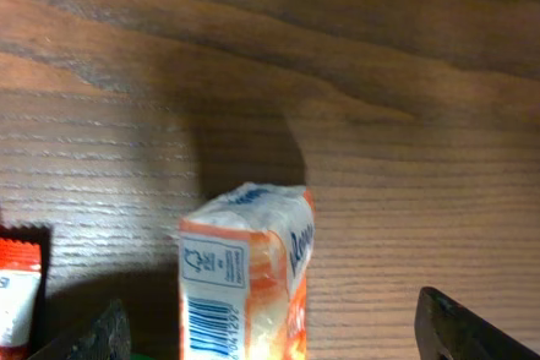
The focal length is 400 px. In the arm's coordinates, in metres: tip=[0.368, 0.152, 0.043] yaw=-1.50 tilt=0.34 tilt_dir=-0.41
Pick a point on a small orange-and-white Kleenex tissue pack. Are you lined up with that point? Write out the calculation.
Small orange-and-white Kleenex tissue pack: at (246, 235)
Spot straight below the gripper: (262, 329)
Gap right in the picture: about -0.004 m
Gap up in the picture: about 0.024 m
Picture right, in the arm's axes = (cos(yaw), sin(yaw)) = (cos(-1.50), sin(-1.50)) = (0.071, -0.997)
Picture up, in the arm's axes = (-sin(yaw), cos(yaw)) = (0.997, 0.071)
Move = gap right * picture right + gap up * picture up = -0.004 * (0.071, -0.997) + 0.024 * (0.997, 0.071) = (0.024, 0.006) m
Target = tip + move = (0.368, 0.152) + (0.024, 0.006) = (0.392, 0.158) m
Length of the move = sqrt(0.024^2 + 0.006^2) = 0.025 m
Lined up (within 0.02 m)? 0.025 >= 0.02, so no
